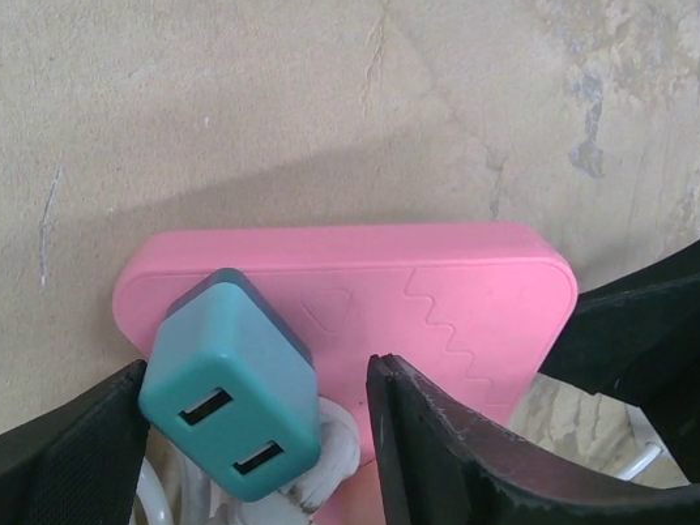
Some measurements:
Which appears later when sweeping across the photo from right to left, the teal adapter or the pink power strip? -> the teal adapter
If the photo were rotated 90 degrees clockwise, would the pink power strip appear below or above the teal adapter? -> below
